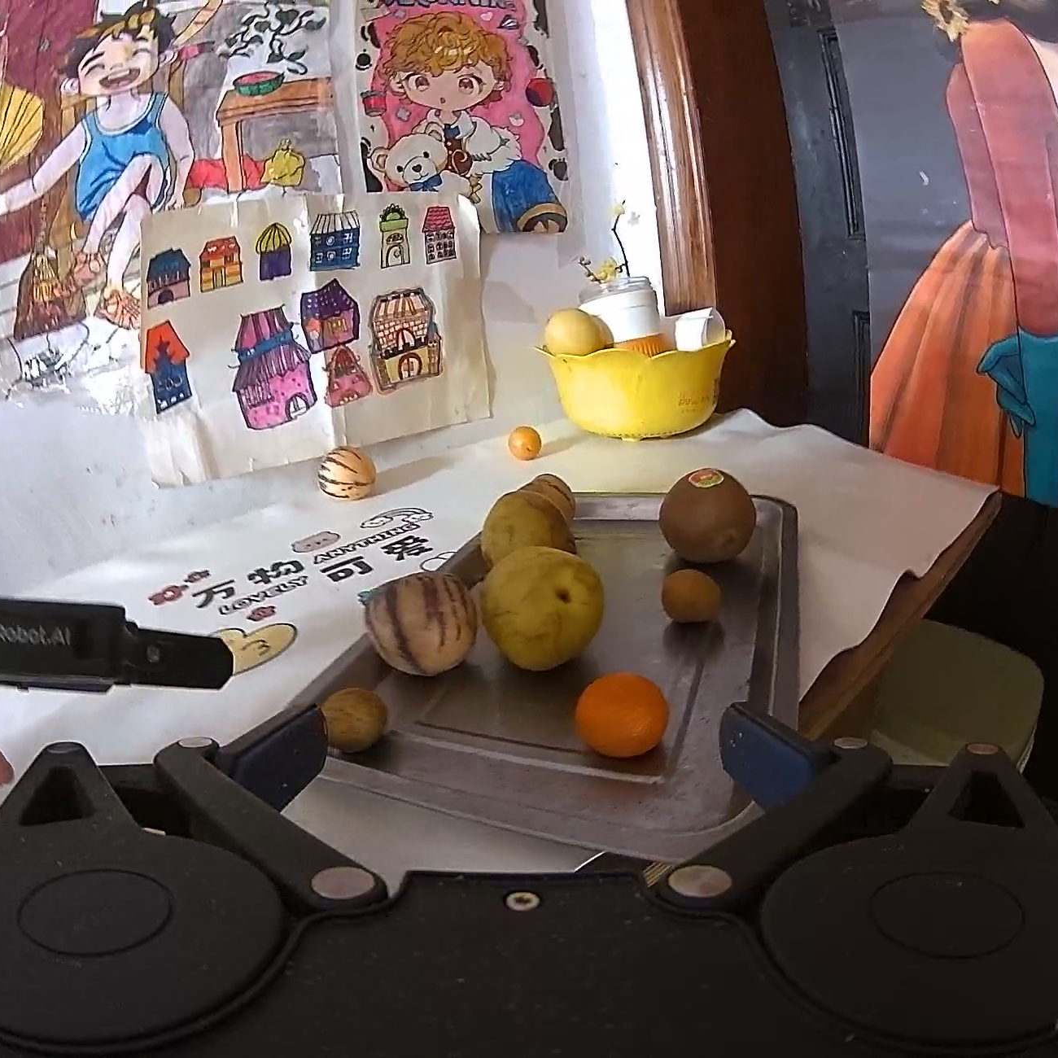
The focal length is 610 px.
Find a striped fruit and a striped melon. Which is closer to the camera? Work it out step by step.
Striped fruit: at (421, 622), depth ≈ 26.2 cm
Striped melon: at (346, 474), depth ≈ 52.1 cm
Compare the depths: 26.2 < 52.1
Closer: striped fruit
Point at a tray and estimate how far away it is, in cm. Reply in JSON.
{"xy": [780, 587], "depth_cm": 28.2}
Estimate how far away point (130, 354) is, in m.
0.438
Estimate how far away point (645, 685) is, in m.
0.218
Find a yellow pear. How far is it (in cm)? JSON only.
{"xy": [542, 607], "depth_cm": 24.8}
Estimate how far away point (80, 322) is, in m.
0.399
